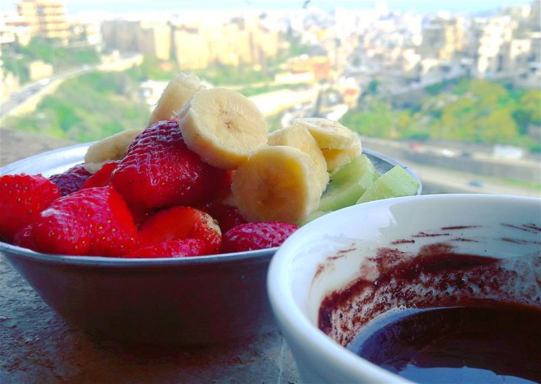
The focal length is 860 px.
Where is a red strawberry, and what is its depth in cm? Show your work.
Location: (165, 171)
Opposite edges: (120, 161), (228, 179)
Apparent size = √((228 − 120)² + (179 − 161)²) = 109 px
True size ≈ 4.0 cm
Depth = focal length × true size / apparent size = 860 × 4.0 / 109 = 31.6 cm
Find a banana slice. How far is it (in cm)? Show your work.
Location: (222, 127)
Opposite edges: (182, 108), (262, 145)
Apparent size = √((262 − 182)² + (145 − 108)²) = 88 px
True size ≈ 3.3 cm
Depth = focal length × true size / apparent size = 860 × 3.3 / 88 = 32.2 cm
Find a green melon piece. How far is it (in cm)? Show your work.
Location: (391, 186)
Opposite edges: (357, 201), (414, 178)
Apparent size = √((414 − 357)² + (201 − 178)²) = 61 px
True size ≈ 2.4 cm
Depth = focal length × true size / apparent size = 860 × 2.4 / 61 = 33.8 cm
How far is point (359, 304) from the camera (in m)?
0.249
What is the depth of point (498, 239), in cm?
25.3
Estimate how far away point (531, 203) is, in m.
0.247
